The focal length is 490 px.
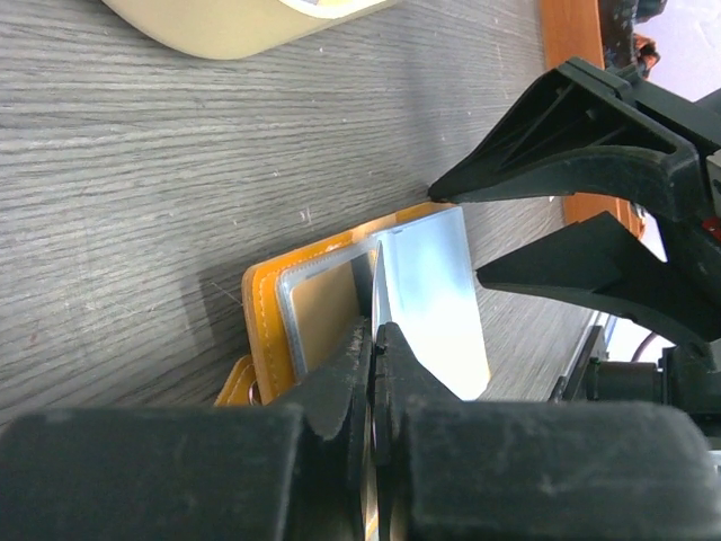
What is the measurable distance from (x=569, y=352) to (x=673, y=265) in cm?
26.4

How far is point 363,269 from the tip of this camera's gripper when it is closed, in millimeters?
26

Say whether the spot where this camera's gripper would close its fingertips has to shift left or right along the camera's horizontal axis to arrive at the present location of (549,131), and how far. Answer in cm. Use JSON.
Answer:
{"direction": "right", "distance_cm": 7.6}

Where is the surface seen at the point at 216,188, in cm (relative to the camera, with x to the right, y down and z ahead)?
(-3.9, -2.3, 13.6)

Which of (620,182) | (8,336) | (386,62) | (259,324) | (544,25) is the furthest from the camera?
(544,25)

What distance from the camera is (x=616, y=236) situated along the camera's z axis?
232 mm

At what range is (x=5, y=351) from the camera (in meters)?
0.094

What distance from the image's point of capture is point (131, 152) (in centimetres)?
11.7

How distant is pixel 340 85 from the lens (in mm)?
186

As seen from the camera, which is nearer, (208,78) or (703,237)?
(208,78)

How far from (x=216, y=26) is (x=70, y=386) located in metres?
0.083

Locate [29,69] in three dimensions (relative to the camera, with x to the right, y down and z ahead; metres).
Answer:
(-0.067, -0.041, 0.100)

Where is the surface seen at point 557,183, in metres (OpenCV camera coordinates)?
(0.075, -0.033, 0.182)

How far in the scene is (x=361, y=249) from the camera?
0.168m

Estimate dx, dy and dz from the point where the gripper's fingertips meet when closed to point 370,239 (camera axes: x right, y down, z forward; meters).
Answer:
(0.000, -0.030, 0.024)

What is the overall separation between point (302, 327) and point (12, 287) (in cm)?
6.9

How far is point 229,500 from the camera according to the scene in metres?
0.031

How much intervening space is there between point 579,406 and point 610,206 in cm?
46.5

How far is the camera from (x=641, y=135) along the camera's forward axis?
155mm

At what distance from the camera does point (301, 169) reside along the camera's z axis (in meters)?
0.164

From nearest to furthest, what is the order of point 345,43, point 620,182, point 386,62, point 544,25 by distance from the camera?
point 620,182 < point 345,43 < point 386,62 < point 544,25

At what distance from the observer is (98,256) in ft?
0.358

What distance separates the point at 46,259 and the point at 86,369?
0.024 m

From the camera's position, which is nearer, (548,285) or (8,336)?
(8,336)

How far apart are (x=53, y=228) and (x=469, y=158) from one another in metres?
0.174

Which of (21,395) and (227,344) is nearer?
(21,395)

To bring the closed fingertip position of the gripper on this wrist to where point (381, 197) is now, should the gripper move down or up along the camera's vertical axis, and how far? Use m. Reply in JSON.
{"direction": "up", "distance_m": 0.049}
